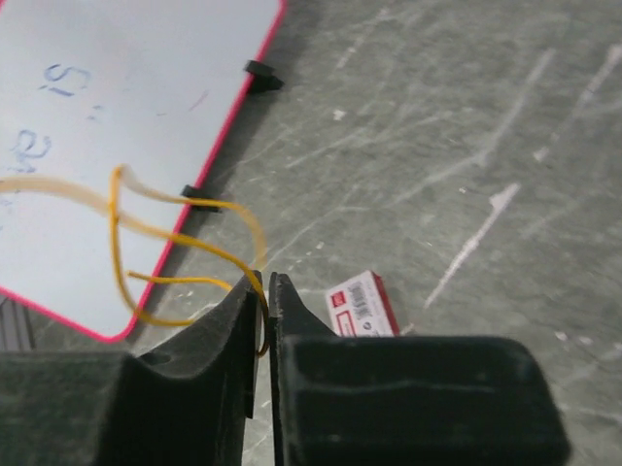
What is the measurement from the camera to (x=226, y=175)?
0.453m

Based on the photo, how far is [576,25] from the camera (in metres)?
0.309

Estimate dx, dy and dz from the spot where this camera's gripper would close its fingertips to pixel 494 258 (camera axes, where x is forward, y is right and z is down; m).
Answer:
(0.118, 0.128, -0.002)

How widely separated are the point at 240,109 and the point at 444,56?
237mm

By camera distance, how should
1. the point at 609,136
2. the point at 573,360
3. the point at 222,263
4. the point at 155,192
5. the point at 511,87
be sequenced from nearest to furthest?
the point at 573,360
the point at 609,136
the point at 511,87
the point at 222,263
the point at 155,192

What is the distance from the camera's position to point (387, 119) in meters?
0.365

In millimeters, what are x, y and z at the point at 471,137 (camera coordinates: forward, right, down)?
(314, 116, -70)

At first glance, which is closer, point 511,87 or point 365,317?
point 365,317

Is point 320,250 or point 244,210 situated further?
point 244,210

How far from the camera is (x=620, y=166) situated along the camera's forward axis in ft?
0.831

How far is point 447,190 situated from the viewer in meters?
0.305

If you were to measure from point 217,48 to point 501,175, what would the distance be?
12.73 inches

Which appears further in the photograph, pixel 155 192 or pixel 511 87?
pixel 155 192

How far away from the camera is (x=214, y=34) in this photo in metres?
0.452

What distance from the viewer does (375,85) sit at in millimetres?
392

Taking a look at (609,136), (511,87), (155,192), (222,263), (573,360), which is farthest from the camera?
(155,192)

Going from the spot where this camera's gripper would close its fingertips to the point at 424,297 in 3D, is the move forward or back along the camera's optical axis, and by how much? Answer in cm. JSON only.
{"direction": "forward", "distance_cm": 13.0}

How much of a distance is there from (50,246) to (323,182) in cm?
28.7

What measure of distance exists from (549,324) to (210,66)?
0.392m

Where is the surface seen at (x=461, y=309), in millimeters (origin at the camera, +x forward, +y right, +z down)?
(264, 91, 47)

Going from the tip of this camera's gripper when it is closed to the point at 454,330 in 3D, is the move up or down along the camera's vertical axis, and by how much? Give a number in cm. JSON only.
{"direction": "down", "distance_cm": 4.1}

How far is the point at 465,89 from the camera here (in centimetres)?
33.5

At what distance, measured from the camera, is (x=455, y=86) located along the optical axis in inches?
13.47

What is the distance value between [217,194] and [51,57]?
238mm

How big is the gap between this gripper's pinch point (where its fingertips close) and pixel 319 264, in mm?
188

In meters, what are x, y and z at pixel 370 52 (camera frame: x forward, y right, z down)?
(0.416, 0.058, -0.177)

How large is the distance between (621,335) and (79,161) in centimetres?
46.6
